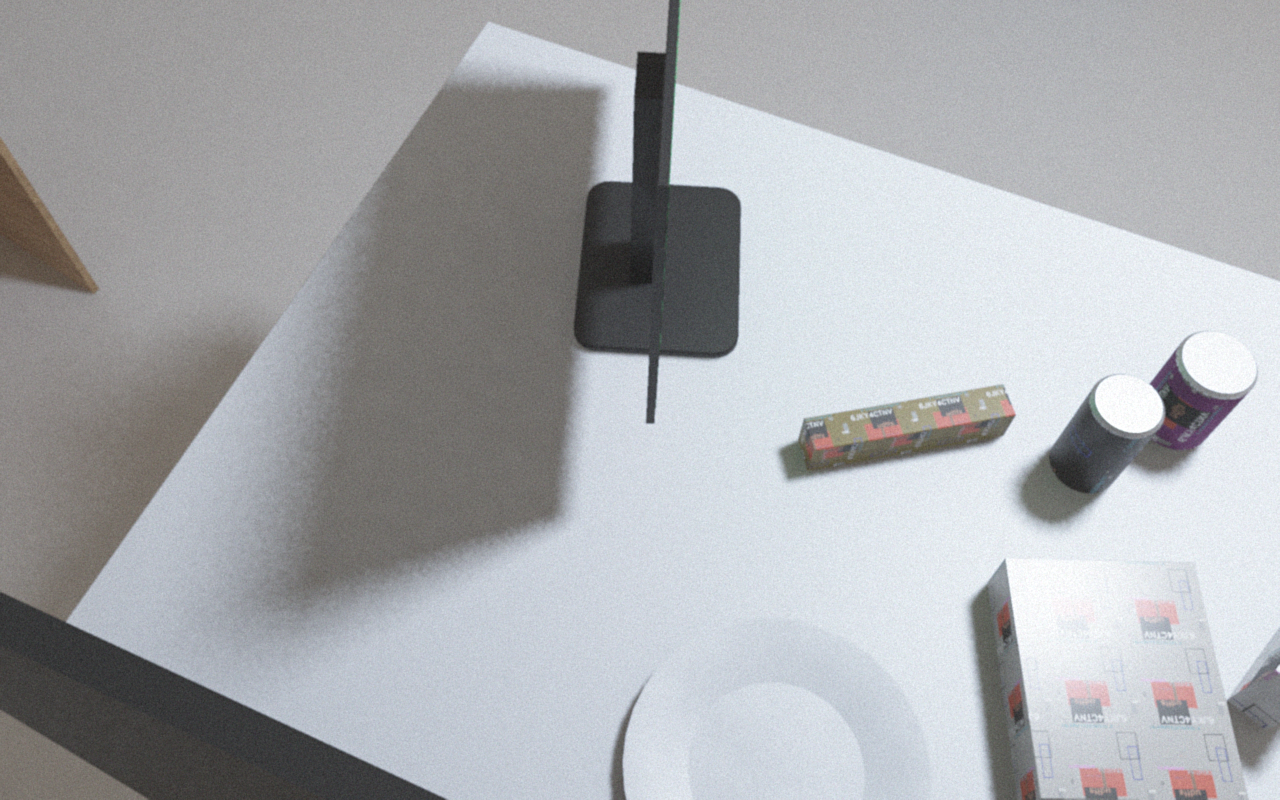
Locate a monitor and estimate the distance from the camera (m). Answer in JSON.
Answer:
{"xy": [689, 245], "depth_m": 1.271}

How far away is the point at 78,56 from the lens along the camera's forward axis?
2535 mm

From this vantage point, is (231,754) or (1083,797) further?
(1083,797)

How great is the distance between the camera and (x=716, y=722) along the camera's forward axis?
1.025 meters

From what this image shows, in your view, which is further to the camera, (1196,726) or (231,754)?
(1196,726)

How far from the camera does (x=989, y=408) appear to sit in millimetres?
1139

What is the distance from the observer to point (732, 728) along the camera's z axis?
40.25 inches

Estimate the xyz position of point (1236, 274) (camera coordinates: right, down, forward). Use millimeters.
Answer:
(641, -135, 1278)

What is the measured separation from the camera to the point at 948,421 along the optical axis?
1.131 metres

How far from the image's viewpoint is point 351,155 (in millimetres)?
2413

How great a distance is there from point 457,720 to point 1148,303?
0.825 metres

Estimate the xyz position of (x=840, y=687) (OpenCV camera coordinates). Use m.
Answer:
(0.175, 0.251, 1.037)

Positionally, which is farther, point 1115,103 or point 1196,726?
point 1115,103

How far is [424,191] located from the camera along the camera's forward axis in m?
1.314

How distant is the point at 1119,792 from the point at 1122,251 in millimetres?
602

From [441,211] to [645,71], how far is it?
0.361 m

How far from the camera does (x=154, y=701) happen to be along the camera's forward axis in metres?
0.507

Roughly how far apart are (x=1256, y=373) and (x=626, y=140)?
0.694m

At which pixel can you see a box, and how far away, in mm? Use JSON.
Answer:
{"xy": [905, 426], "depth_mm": 1127}
